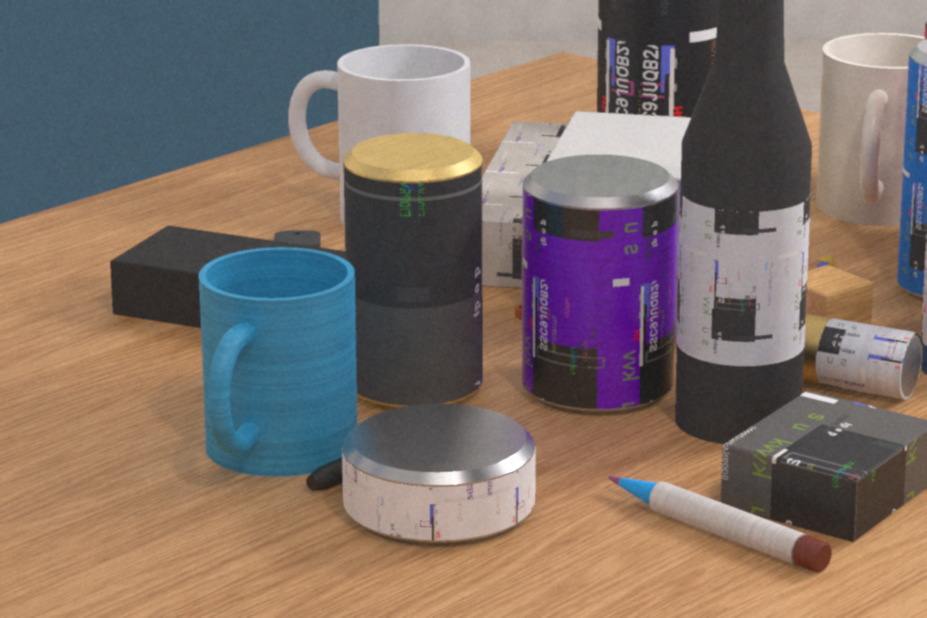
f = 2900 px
0.055 m of clearance, enough for the can at (438, 474)? no
